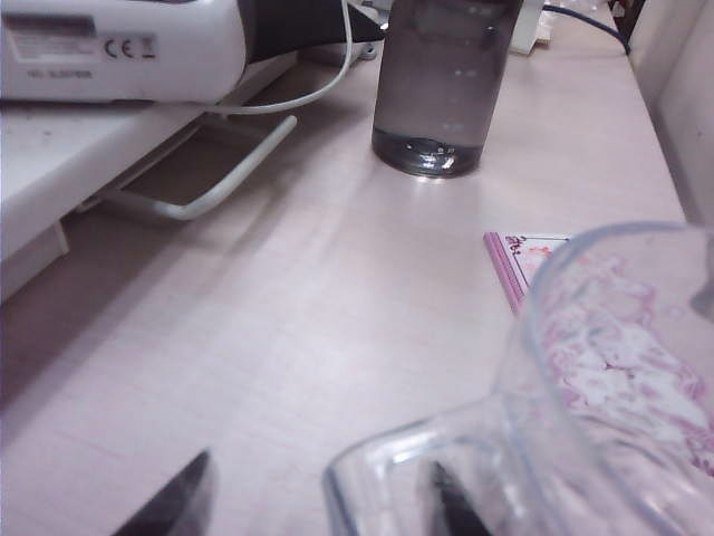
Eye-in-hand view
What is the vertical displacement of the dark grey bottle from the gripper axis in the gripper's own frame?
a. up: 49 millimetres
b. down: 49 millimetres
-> a. up: 49 millimetres
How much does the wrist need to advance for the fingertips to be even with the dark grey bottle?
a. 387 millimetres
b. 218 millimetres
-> b. 218 millimetres
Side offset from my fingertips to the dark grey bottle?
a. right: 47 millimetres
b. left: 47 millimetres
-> a. right: 47 millimetres
